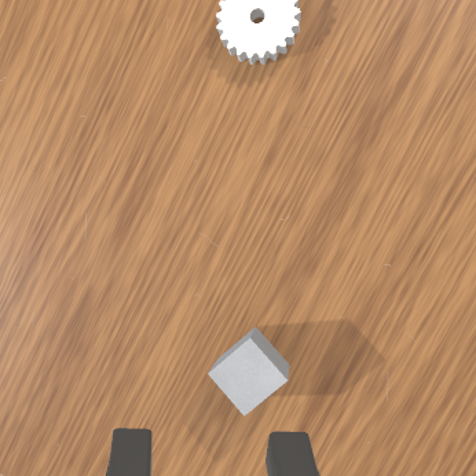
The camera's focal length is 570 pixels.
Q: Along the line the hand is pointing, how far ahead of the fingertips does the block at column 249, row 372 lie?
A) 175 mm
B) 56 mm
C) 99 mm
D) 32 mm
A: C)
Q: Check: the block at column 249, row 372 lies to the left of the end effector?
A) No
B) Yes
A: A)
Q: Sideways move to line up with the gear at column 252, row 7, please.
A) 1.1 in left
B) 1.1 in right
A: B)
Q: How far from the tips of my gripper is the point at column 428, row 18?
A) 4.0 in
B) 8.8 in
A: B)
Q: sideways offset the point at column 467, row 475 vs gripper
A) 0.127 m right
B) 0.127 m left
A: A)
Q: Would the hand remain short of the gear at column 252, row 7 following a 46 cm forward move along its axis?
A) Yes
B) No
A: B)
